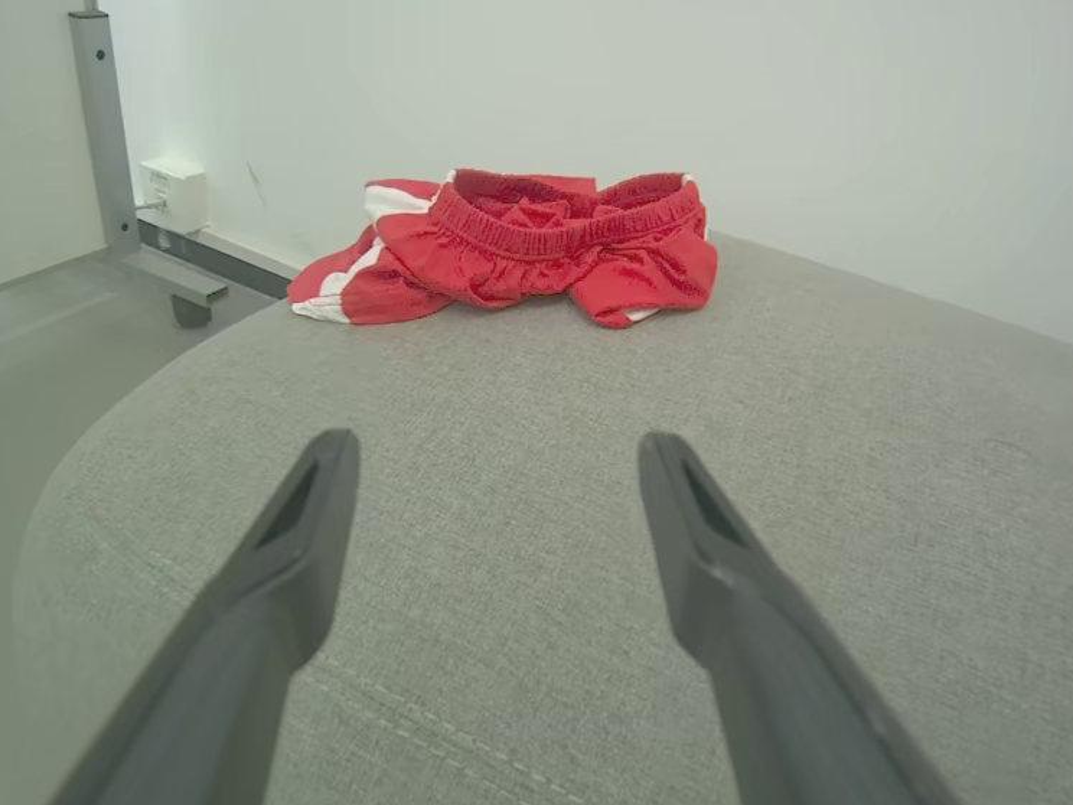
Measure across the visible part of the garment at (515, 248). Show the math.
Actual size ≈ 21.5 cm
Edge pixels: (353, 246), (715, 251)
Apparent size = √((715 - 353)² + (251 - 246)²) = 362 px
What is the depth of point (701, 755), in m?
0.212
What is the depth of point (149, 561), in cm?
26.1
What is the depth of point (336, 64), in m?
0.847
